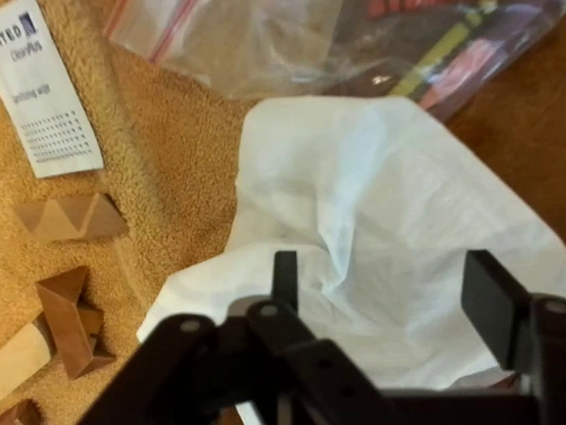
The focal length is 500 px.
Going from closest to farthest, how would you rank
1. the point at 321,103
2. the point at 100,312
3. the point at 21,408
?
the point at 321,103 → the point at 100,312 → the point at 21,408

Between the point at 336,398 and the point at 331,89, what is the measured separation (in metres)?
0.170

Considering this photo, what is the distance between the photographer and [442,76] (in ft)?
0.716

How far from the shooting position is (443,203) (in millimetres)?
174

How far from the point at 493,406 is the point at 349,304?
9.3 cm

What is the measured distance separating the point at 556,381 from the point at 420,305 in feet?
0.300

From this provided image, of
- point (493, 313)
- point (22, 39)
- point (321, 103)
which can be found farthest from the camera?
point (22, 39)

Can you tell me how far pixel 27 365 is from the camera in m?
0.295

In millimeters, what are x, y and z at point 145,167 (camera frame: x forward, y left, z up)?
(253, 69, 23)

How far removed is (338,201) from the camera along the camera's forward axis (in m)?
0.175

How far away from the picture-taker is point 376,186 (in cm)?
17.7

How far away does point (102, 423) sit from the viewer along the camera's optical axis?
0.087 m

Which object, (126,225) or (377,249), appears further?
(126,225)

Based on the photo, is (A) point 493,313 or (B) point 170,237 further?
(B) point 170,237

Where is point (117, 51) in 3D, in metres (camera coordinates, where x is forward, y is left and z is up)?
(0.237, 0.078, 0.076)

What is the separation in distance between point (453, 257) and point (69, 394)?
0.874 ft

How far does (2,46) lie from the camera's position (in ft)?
0.794

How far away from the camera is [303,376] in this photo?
91 mm

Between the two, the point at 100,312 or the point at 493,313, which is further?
the point at 100,312

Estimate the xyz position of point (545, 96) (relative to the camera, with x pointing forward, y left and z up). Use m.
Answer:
(0.215, -0.114, 0.051)

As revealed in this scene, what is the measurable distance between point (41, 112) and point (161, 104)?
6.0 cm

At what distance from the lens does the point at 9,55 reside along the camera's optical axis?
242 mm
